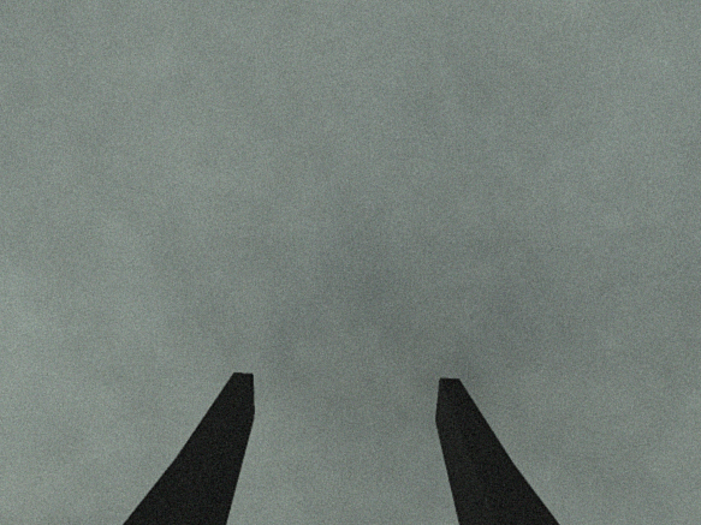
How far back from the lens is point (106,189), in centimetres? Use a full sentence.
In camera coordinates, point (106,189) has a depth of 11.4 cm.
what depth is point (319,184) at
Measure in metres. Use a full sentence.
From the viewpoint of this photo, point (319,184) is 0.106 m away.
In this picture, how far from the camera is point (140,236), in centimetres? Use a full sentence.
The camera is separated from point (140,236) by 11.6 cm.
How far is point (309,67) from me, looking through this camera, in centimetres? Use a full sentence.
From the lens, point (309,67) is about 10.0 cm away.
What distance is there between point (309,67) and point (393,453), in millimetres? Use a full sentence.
In the real scene, point (309,67) and point (393,453) are separated by 89 mm, point to point.
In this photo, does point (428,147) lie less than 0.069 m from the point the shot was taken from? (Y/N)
N
